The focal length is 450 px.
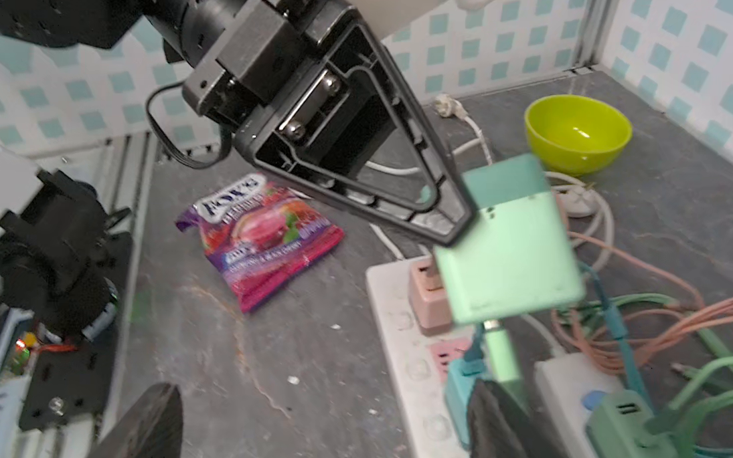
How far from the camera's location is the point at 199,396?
400 millimetres

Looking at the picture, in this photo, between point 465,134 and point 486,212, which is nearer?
point 486,212

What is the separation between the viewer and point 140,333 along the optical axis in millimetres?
438

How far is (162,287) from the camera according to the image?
47.4 centimetres

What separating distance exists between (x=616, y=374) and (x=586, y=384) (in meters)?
0.028

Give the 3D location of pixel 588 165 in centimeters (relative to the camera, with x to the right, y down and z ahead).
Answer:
(24.8, -7.1, 52.9)

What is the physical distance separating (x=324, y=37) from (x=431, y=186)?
0.062 m

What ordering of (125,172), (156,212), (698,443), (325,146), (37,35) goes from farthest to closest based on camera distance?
(125,172) > (156,212) > (698,443) > (37,35) > (325,146)

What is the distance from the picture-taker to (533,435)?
84mm

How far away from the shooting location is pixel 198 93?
0.498ft

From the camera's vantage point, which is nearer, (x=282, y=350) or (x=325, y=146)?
(x=325, y=146)

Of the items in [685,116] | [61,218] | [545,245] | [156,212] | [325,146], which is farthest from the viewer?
[685,116]

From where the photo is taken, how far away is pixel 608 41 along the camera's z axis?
0.749m

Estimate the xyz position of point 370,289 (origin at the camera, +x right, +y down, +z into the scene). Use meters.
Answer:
(0.002, 0.050, 0.435)

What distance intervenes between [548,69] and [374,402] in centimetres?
64.8

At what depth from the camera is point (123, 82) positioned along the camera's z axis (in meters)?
0.588

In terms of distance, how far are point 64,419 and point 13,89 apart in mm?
432

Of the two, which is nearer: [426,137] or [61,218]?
[426,137]

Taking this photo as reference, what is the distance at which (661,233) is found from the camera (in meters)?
0.510

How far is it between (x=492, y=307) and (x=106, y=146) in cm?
66.6

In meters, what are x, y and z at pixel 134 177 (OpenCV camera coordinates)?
(-0.322, -0.067, 0.591)

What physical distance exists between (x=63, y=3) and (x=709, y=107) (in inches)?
29.21

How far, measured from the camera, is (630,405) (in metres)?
0.321
